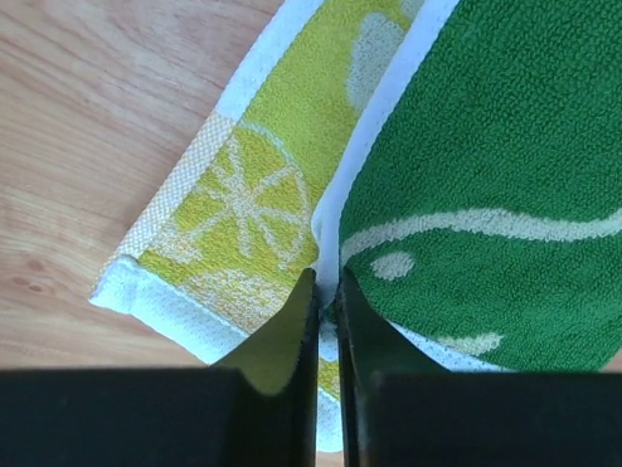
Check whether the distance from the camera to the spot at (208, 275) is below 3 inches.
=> No
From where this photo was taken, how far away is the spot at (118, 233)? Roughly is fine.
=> 6 inches
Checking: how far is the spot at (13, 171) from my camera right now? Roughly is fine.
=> 6 inches
